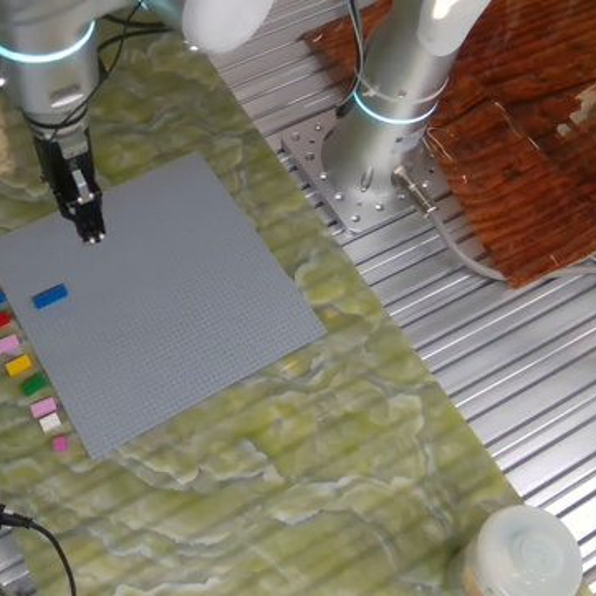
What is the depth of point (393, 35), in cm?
97.3
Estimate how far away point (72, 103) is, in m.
0.739
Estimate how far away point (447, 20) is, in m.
0.909
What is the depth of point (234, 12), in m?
0.628
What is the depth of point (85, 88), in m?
0.738
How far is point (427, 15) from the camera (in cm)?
90.1
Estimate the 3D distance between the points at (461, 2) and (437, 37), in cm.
5.5
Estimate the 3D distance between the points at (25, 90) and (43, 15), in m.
0.093
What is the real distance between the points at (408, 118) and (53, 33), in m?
0.590
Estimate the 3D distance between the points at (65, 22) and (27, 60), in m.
0.060
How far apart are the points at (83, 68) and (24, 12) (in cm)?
9.3
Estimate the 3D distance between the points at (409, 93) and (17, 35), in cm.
57.8
